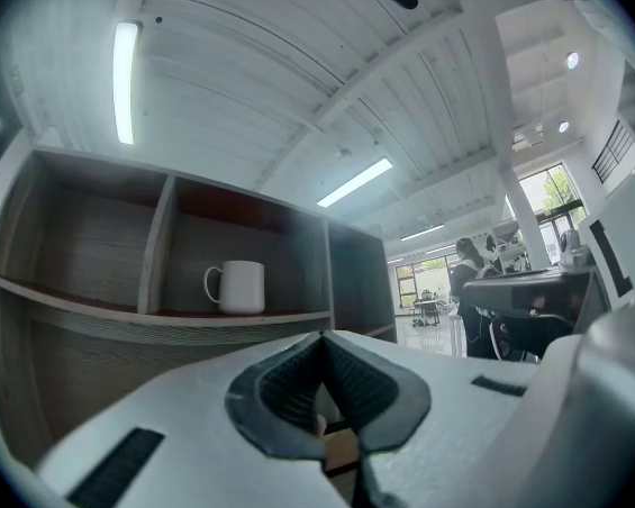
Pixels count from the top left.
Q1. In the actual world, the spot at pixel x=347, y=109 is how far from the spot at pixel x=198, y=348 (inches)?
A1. 85.2 inches.

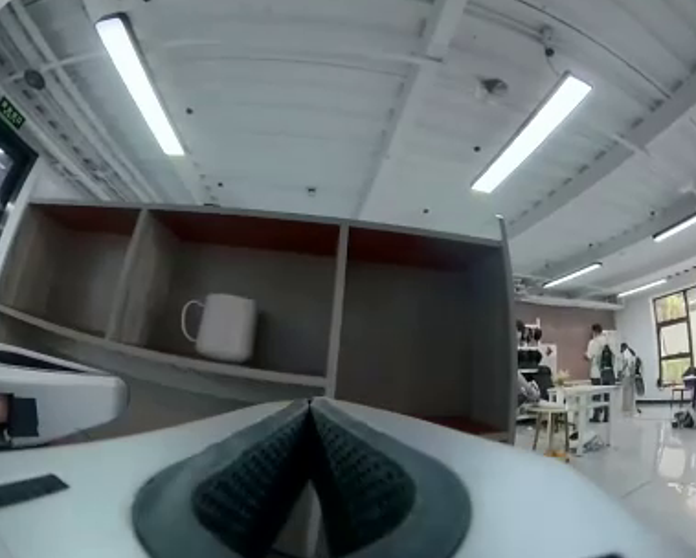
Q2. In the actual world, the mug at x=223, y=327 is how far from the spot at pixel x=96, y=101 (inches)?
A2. 119.1 inches.

